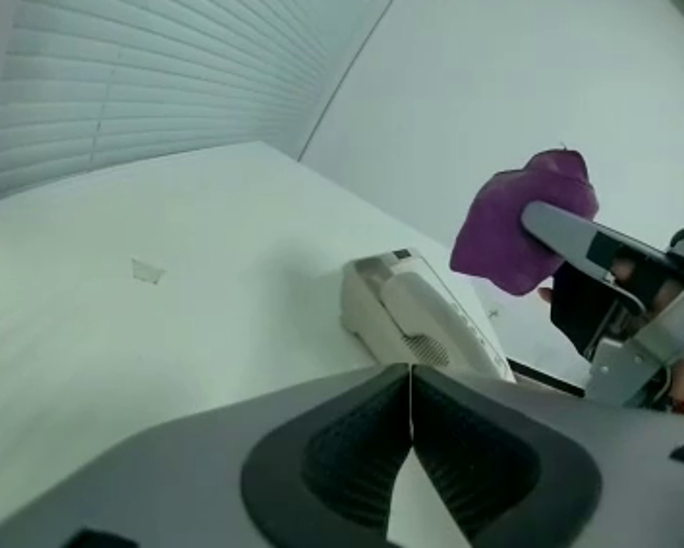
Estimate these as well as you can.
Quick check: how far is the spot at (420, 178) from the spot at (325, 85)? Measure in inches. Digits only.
22.5
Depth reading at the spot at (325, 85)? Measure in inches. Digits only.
38.8
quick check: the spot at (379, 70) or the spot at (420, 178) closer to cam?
spot at (379, 70)
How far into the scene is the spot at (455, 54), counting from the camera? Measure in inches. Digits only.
36.3
